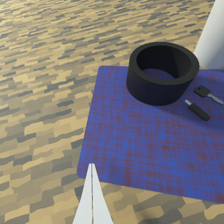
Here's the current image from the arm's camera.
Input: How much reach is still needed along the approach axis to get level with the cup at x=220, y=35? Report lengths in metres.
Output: 0.117 m from the fingertips.
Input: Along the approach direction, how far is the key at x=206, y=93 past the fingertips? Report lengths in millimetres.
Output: About 98 mm.
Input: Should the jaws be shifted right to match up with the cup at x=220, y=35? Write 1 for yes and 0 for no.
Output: 1
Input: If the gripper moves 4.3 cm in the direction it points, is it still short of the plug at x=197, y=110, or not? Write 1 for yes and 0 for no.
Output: 1
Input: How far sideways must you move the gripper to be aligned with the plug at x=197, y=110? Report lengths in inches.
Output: My estimate is 6.0 in to the right.
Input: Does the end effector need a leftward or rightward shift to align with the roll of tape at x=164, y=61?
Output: Going by the photo, right.
